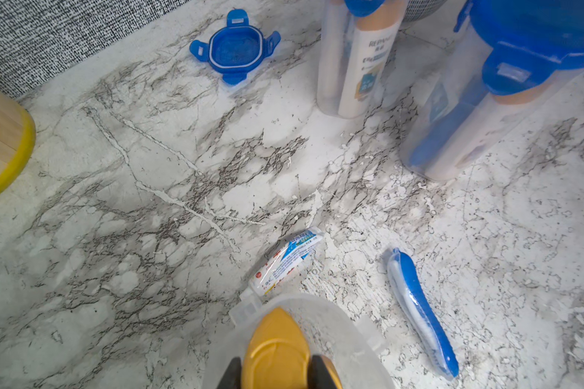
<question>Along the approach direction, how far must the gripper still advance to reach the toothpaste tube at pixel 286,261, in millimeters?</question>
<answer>Approximately 142 millimeters.</answer>
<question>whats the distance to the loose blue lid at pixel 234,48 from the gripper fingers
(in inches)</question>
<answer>That's about 15.0 inches.</answer>
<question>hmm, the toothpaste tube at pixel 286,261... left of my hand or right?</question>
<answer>That's right.</answer>
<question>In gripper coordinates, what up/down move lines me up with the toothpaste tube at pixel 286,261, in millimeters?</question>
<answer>Move 53 millimeters down.</answer>
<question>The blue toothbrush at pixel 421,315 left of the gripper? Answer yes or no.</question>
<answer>No</answer>
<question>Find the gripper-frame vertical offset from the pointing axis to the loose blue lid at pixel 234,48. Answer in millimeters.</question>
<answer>In gripper coordinates, the vertical correction needed to align with the loose blue lid at pixel 234,48 is 137 millimeters up.</answer>
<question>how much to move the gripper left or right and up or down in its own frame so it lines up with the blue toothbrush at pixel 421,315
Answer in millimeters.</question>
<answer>The gripper should go 132 millimeters right and 77 millimeters down.</answer>
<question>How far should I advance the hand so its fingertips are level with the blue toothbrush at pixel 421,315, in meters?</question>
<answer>Around 0.100 meters to go.</answer>
